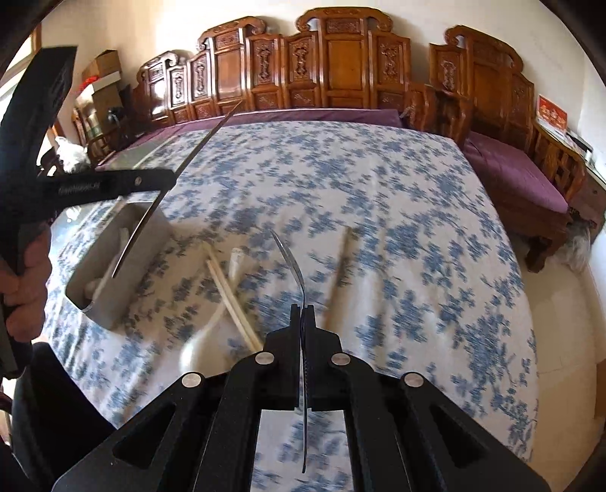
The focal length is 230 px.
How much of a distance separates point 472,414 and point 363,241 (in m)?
0.25

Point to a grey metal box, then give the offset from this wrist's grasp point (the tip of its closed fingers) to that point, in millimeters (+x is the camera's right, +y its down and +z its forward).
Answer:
(114, 310), offset (-254, 38, 104)

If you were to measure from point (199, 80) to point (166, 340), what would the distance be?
1669mm

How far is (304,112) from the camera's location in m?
1.03

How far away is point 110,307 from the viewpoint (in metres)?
0.23

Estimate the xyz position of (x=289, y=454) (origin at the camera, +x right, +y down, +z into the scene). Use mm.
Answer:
(-10, 171, 146)

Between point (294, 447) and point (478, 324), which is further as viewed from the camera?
point (478, 324)

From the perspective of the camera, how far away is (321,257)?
28.2 cm

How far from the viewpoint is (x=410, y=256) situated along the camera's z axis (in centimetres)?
27.1

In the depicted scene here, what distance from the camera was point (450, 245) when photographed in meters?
0.27

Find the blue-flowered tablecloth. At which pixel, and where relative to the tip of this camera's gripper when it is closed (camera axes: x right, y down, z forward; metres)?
(379, 197), offset (0.123, -0.129, 0.221)

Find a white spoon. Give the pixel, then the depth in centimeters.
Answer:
[212, 322], 23.8 centimeters

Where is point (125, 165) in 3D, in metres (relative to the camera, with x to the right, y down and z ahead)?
(-0.663, -0.338, 0.647)

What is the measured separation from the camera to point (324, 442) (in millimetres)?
152

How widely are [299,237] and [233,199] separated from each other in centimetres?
15.3

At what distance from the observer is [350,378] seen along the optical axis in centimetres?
6.7

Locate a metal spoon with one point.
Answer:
[292, 261]

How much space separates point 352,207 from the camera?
13.31 inches

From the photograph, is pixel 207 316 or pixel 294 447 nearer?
pixel 294 447

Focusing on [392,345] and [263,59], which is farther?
[263,59]

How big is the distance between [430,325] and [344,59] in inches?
51.33
